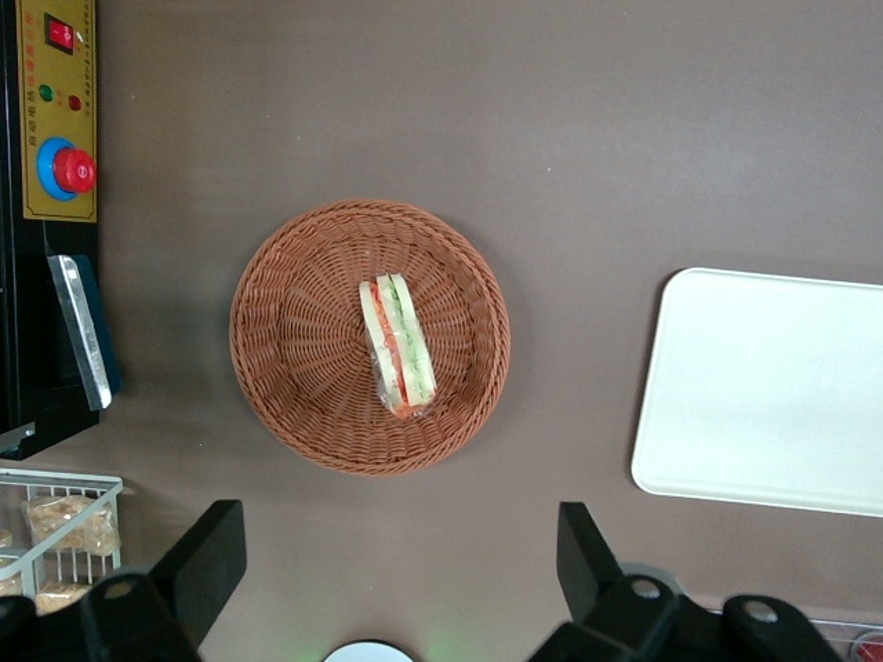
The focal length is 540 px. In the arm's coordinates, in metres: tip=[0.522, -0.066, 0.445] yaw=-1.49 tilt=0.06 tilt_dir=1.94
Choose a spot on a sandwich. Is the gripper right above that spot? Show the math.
Sandwich: at (398, 345)
Where the gripper would land: (454, 314)
Offset right in the picture ≈ -0.051 m
Offset up in the picture ≈ -0.018 m
Picture right, in the arm's axes = (cos(yaw), sin(yaw)) = (cos(-1.49), sin(-1.49)) = (0.081, -0.997)
Picture up, in the arm's axes = (-sin(yaw), cos(yaw)) = (0.997, 0.081)
Move = offset right · picture right + offset up · picture up = -0.051 · (0.081, -0.997) + (-0.018) · (0.997, 0.081) = (-0.022, 0.049) m
Goal = tip + move = (0.522, -0.066) + (-0.022, 0.049) = (0.500, -0.017) m
Length of the move = √((-0.022)² + 0.049²) = 0.054 m
Lined up (within 0.02 m)? 0.054 ≥ 0.02, so no
